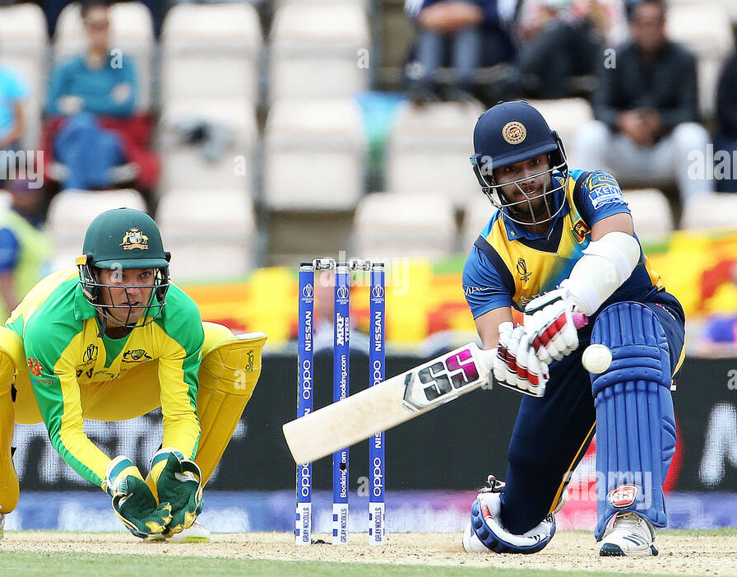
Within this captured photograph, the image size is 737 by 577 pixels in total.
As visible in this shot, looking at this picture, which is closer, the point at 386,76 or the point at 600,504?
the point at 600,504

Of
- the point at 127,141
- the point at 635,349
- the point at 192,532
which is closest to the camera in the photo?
the point at 635,349

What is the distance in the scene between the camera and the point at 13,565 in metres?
5.61

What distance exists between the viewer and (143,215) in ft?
20.9

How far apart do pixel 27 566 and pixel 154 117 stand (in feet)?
20.5

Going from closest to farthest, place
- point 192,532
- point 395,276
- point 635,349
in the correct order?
point 635,349 → point 192,532 → point 395,276

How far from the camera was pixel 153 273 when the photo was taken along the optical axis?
6.28 m

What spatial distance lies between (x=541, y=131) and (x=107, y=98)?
540cm

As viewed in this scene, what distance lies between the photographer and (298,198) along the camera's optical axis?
1085 centimetres

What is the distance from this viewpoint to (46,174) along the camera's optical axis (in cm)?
1058

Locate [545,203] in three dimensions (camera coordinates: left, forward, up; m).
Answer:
(-0.66, 6.09, 0.31)

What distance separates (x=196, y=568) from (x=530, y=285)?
5.57 feet

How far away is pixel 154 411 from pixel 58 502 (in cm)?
67

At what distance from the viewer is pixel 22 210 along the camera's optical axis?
10284mm

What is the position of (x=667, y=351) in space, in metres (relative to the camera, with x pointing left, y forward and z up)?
(-1.07, 5.86, -0.22)

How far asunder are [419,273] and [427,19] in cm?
267

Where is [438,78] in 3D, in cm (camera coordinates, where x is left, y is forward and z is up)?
(-47, 1091, 139)

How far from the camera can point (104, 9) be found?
35.2 ft

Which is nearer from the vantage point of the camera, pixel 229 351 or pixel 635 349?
pixel 635 349

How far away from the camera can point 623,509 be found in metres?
5.80

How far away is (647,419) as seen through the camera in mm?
5645

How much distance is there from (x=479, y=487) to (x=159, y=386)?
2059 mm
